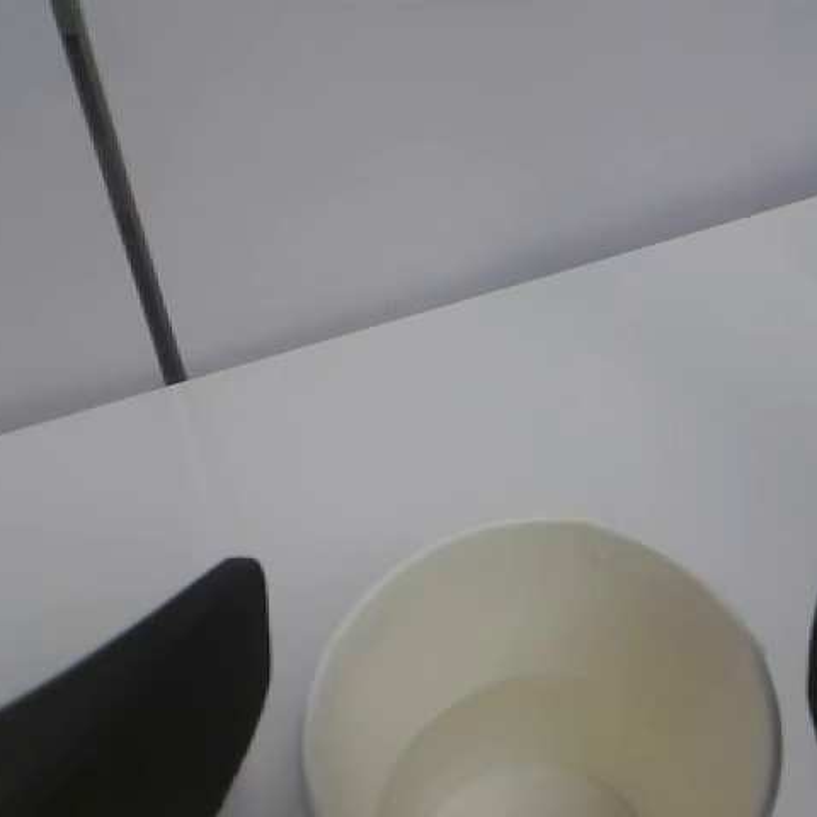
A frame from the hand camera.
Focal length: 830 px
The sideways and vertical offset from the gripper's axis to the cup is 0 inches to the left and 2 inches down.
